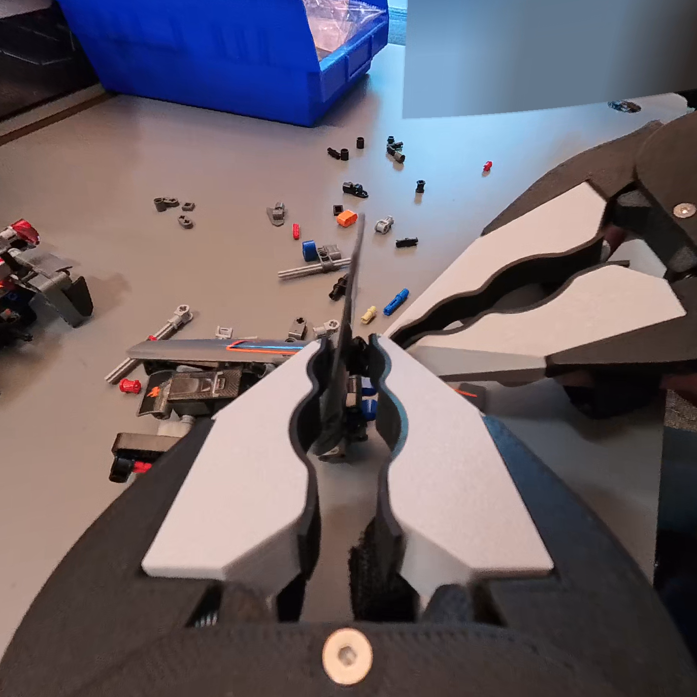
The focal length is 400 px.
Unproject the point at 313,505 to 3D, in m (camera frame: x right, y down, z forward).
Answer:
(-0.007, 0.029, 0.071)

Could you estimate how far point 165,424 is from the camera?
0.18m

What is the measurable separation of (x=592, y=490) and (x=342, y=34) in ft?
1.65

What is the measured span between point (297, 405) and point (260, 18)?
0.41 meters

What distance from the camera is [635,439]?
0.646 ft

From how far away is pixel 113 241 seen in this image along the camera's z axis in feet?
0.98

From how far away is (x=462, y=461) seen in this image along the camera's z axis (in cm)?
8.1

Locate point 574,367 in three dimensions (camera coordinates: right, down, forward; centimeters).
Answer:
(7.2, 0.7, 12.7)

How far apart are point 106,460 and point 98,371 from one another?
59mm

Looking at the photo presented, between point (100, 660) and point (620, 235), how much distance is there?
0.644ft

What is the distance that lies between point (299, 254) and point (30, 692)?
26.9cm

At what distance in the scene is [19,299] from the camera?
0.23 metres

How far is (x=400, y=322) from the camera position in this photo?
0.16 metres

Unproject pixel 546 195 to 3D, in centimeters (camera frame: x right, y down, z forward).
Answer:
(7.5, -5.7, 15.5)

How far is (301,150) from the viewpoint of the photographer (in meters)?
0.40

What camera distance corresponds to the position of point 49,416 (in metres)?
0.20

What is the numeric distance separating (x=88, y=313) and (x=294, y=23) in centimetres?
29.8

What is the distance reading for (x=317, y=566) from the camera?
155mm
